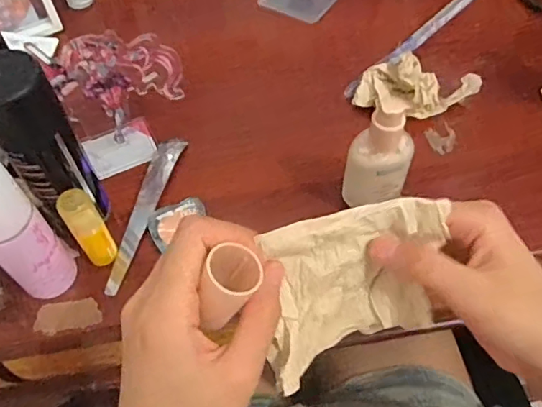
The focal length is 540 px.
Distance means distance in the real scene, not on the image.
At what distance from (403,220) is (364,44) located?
717 mm

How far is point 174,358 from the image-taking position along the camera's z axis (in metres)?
0.223

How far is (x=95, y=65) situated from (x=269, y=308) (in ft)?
0.747

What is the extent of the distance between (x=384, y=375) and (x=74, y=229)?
0.371 m

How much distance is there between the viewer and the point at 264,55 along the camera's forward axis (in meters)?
0.940

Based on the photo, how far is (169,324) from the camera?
223mm

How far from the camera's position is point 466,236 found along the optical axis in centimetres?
26.4

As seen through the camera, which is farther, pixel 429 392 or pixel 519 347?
pixel 429 392

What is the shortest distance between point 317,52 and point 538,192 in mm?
545

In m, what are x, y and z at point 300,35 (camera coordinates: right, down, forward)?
(0.049, -0.284, 0.912)

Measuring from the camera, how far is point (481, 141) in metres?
0.476

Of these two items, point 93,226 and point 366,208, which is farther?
point 93,226

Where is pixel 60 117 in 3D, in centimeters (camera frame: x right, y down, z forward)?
(-13.2, -5.4, 33.7)

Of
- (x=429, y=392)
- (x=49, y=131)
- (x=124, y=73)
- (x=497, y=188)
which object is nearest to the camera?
(x=49, y=131)

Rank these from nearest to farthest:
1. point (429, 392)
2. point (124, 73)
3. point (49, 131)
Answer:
point (49, 131) < point (124, 73) < point (429, 392)

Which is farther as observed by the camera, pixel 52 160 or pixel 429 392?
pixel 429 392

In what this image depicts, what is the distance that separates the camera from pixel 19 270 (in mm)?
340

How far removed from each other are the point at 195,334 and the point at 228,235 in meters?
0.045

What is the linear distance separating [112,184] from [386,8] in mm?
619

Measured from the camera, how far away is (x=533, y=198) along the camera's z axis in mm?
474

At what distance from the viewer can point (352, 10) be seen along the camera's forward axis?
0.884 m

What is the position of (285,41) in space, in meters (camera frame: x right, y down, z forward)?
(0.024, -0.277, 0.921)

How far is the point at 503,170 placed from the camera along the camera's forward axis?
477 mm
